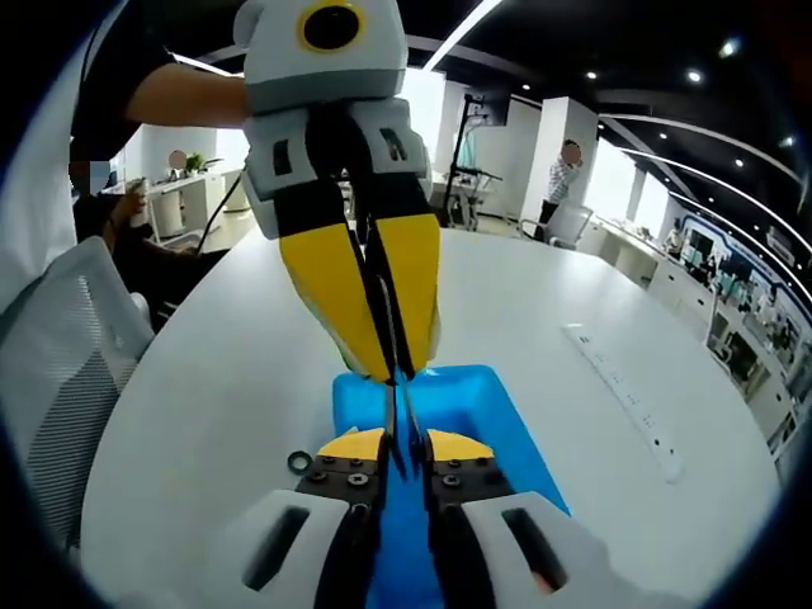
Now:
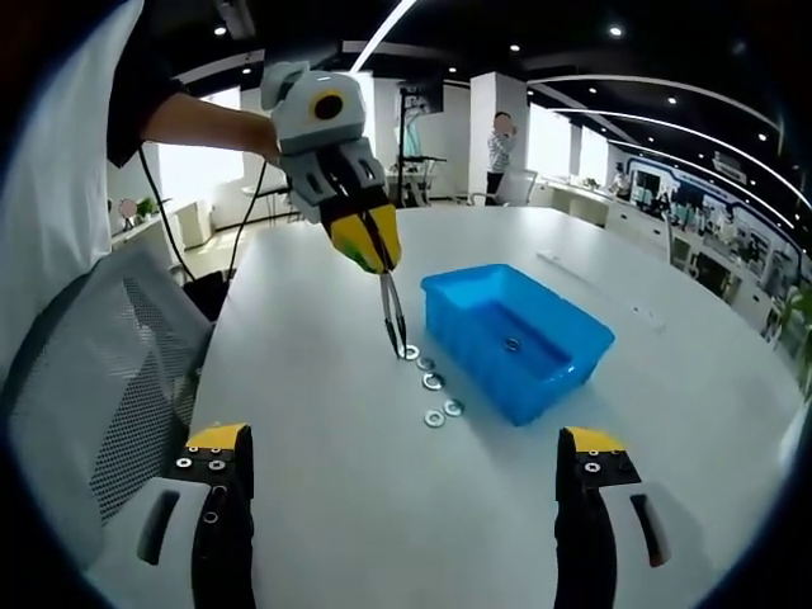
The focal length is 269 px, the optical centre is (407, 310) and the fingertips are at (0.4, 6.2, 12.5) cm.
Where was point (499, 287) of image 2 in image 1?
[474, 395]
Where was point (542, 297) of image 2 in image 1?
[512, 427]
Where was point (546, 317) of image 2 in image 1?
[508, 454]
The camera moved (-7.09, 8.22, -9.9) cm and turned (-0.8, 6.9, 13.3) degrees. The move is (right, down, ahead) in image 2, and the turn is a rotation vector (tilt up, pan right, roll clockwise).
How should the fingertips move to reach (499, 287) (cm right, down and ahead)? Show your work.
In image 1: (474, 395)
Lens distortion: small
Without the rotation = (474, 395) rotated by (0.8, -6.9, -13.3) degrees = (457, 375)
Parallax in y = 375 − 287 = 88 px
Pixels from centre = 375 − 310 = 65 px
Depth = (focal length × move down − pixels from centre × move ahead) ÷ parallax = (269 × 8.22 − 65 × (-9.9)) ÷ 88 = (2211.18 − (-643.5)) ÷ 88 = 2854.68 ÷ 88 = 32.4 cm
Right of the camera ≈ 11.6 cm
Down from the camera ≈ -2.9 cm
Offset = (right, down, depth) − fingertips = (11.6, -2.9, 32.4) − (0.4, 6.2, 12.5) = (11.2, -9.1, 19.9) cm
If I closed now, would that point be between the fingertips? no
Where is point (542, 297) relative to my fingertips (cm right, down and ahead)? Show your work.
In image 1: (512, 427)
Lens distortion: too large to triangulate
Depth ≈ 26.5 cm
Right of the camera ≈ 14.6 cm
Down from the camera ≈ -1.4 cm
Offset = (right, down, depth) − fingertips = (14.6, -1.4, 26.5) − (0.4, 6.2, 12.5) = (14.2, -7.6, 14.0) cm
If I closed now, would that point be between the fingertips? no
